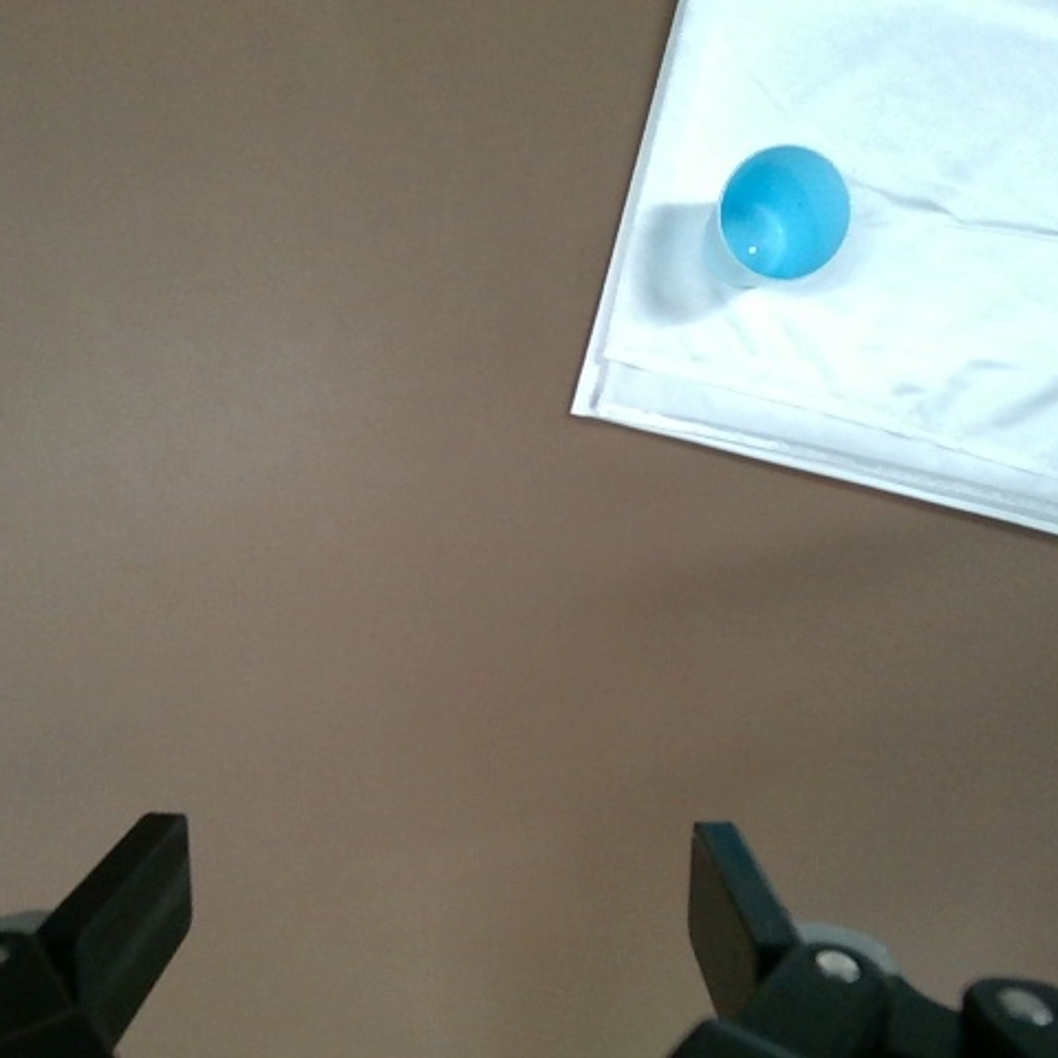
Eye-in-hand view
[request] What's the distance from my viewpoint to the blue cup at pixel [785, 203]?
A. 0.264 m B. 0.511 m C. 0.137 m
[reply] B. 0.511 m
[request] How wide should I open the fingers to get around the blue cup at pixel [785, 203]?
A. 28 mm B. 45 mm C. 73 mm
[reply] C. 73 mm
